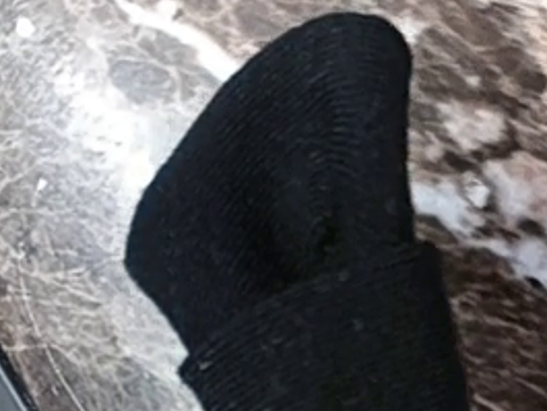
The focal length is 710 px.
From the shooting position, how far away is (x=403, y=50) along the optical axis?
0.069 metres

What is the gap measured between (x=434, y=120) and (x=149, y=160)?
51 millimetres

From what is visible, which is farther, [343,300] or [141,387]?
[141,387]

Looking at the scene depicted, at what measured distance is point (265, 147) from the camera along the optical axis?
6.7 centimetres

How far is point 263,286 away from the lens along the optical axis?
0.214 feet

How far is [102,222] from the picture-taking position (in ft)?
0.429

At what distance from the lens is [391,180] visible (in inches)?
2.51

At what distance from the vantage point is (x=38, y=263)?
134 mm

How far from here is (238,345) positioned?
0.062 metres

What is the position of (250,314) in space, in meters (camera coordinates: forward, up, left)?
(0.062, -0.010, 0.002)

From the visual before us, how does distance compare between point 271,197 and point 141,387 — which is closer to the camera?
point 271,197

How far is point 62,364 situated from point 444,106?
0.085 metres

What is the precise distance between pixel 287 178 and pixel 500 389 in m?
0.063

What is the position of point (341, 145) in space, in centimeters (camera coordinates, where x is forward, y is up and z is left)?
(6.4, 0.5, -0.6)

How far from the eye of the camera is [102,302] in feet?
0.424

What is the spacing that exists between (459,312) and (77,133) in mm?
79

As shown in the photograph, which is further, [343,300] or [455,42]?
[455,42]

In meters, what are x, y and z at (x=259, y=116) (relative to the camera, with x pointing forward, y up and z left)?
(0.068, 0.009, 0.001)

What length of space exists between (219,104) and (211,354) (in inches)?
0.96

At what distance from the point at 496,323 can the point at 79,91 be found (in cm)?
8.9

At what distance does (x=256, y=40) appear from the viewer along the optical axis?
0.411 feet
